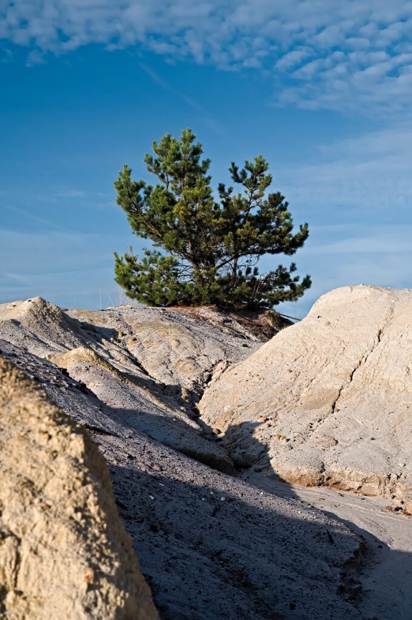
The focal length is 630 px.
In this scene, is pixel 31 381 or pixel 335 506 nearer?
pixel 31 381

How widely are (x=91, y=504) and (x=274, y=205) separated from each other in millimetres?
19721

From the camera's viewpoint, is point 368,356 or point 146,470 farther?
point 368,356

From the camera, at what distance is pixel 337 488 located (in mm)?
9031

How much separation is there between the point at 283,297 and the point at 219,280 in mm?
2552

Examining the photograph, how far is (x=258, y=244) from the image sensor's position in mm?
21594

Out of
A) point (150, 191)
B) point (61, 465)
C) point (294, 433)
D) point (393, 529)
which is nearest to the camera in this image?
point (61, 465)

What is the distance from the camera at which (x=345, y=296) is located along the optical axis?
13.0 m

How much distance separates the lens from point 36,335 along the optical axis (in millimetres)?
14008

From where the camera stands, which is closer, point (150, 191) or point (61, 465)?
point (61, 465)

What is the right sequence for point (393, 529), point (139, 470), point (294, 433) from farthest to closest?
point (294, 433), point (393, 529), point (139, 470)

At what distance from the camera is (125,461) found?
653 cm

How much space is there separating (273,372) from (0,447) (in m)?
9.18

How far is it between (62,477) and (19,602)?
569mm

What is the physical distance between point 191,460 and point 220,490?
90 cm

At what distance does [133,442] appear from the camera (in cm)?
741

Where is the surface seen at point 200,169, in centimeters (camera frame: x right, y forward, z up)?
(-20, 2166, 483)

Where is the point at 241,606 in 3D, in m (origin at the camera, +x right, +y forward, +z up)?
(0.26, 4.61, -2.17)

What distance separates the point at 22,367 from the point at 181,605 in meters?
4.52

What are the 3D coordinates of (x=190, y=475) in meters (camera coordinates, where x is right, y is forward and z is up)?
(-0.17, 7.03, -1.85)

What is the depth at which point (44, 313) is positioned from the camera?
15234 mm

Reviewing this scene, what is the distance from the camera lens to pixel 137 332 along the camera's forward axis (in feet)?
54.3

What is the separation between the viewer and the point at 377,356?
11.2 metres
